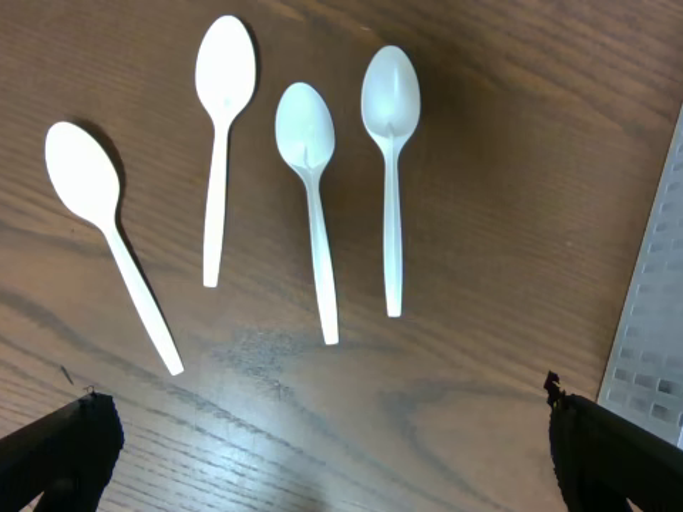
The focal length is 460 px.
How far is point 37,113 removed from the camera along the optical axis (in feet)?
0.943

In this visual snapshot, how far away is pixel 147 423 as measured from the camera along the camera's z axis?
0.279 m

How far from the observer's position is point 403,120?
292mm

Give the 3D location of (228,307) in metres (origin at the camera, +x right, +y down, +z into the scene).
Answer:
(-0.070, 0.032, 0.286)

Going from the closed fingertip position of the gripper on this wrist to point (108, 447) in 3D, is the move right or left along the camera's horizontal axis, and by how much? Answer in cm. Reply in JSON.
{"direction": "left", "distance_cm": 4.4}

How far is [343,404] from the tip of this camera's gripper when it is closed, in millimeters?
200

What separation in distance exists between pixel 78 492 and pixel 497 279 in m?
0.261

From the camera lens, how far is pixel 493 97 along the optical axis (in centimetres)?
30.5

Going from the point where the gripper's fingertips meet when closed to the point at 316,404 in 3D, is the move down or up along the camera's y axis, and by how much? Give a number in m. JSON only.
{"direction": "down", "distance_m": 0.058}

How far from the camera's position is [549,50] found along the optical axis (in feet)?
1.015

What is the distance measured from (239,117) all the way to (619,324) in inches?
10.92

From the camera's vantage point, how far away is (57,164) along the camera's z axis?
27.8cm

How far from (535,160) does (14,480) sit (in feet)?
1.017

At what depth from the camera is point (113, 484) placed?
10.89 inches

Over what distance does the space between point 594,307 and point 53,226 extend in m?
0.347

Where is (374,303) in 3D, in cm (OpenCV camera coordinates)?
(2.1, 3.0, 29.1)

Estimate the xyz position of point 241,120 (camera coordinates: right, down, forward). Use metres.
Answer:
(-0.064, -0.087, 0.294)

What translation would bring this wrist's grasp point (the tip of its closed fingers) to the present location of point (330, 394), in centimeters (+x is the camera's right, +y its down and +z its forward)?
(-0.3, 5.2, 19.1)

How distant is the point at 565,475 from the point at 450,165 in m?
0.235

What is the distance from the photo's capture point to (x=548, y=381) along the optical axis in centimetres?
29.4

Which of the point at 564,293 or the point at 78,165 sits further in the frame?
the point at 564,293

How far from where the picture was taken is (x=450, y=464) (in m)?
0.288

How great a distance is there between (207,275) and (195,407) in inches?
3.22
